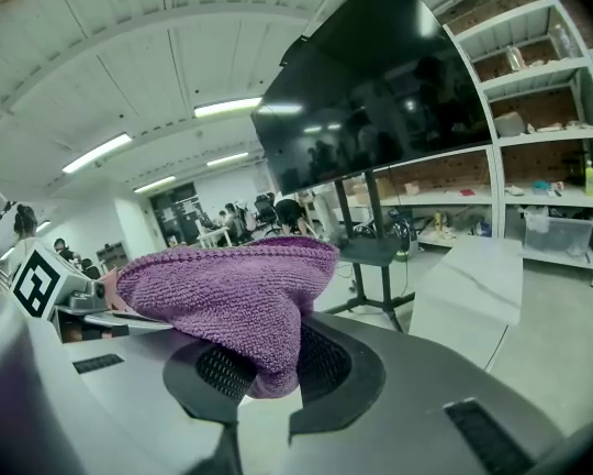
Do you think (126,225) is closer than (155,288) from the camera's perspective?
No

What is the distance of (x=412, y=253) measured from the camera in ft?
5.40

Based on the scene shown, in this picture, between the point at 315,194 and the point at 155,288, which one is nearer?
the point at 155,288

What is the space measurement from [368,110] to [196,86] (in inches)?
100.69

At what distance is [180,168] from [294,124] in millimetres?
4595

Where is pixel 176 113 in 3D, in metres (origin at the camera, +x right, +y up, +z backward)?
(-1.987, 2.070, -1.944)

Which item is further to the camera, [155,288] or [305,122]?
[305,122]

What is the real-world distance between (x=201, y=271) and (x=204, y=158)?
16.928ft

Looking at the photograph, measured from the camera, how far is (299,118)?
0.83 meters

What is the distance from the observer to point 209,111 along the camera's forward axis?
6.093 feet

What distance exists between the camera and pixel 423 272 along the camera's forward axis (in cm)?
141.3

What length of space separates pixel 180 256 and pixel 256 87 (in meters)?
3.32

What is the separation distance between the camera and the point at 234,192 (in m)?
4.52

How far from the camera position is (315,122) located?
2.528 ft

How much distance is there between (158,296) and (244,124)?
4.25 m

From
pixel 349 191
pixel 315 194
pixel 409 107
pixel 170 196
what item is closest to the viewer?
pixel 409 107

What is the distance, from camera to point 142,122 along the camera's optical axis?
1.67 m

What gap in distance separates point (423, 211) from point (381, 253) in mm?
1924

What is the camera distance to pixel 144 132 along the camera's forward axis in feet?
6.32

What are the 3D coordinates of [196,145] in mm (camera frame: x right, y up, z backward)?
(-2439, 2244, -3302)

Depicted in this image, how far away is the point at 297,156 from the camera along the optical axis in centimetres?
99.2

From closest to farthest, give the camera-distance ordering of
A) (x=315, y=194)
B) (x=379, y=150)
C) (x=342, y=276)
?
(x=379, y=150)
(x=342, y=276)
(x=315, y=194)

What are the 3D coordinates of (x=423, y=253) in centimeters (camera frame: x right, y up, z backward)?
(145.4, -19.8, -169.4)
